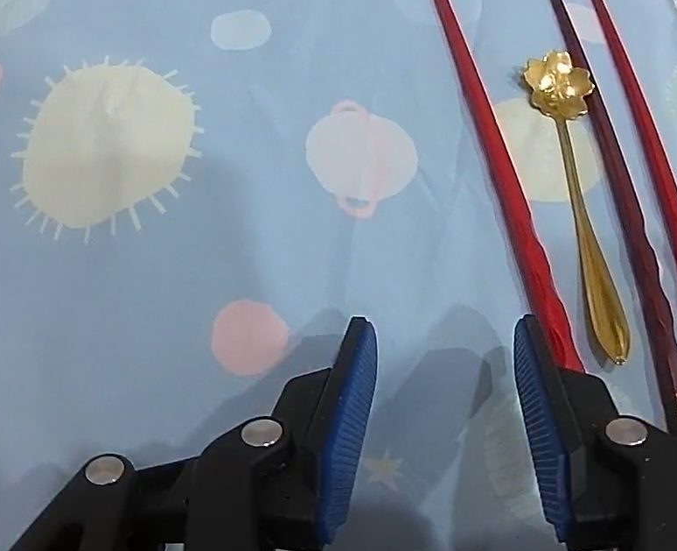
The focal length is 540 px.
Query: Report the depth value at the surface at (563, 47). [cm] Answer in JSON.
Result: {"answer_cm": 19.5}
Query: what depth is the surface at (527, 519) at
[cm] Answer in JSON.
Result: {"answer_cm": 11.5}
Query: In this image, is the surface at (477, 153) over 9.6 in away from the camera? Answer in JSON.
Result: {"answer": false}
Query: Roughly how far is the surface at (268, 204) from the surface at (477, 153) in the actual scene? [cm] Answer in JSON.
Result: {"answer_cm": 6.9}
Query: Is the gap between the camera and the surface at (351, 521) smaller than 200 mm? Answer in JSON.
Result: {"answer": true}
